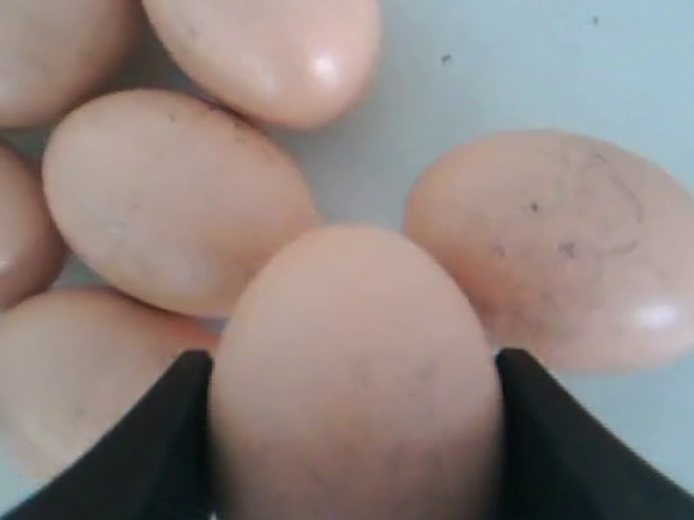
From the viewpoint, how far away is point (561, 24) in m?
0.162

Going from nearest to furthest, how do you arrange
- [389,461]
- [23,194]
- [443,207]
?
1. [389,461]
2. [443,207]
3. [23,194]

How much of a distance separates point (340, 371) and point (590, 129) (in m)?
0.101

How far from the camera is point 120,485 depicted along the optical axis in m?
0.082

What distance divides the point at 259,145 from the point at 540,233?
54 mm

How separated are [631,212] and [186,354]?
0.238 feet

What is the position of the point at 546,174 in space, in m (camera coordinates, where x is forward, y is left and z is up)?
(0.119, -0.032, 0.014)

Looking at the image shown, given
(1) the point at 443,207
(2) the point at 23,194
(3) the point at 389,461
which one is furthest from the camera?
(2) the point at 23,194

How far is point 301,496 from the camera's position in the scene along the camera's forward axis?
0.286ft

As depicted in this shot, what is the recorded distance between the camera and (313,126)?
0.471ft

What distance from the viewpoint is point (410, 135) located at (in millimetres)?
170

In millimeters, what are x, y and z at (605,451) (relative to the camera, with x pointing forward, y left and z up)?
(88, -30, -22)

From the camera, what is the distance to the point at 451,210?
12.3 cm

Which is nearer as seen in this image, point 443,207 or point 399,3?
point 443,207

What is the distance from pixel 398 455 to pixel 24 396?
8.5 centimetres

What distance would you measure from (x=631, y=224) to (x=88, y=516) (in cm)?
8.5

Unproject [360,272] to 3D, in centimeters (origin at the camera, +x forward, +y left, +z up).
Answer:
(9.7, -0.2, -0.2)

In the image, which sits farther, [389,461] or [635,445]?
[635,445]

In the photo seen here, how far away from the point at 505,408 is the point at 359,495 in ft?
0.094

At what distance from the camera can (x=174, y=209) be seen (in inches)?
5.28

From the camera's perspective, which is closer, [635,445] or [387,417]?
[387,417]

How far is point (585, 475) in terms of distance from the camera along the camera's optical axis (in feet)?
0.271

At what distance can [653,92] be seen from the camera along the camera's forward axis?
0.525 feet
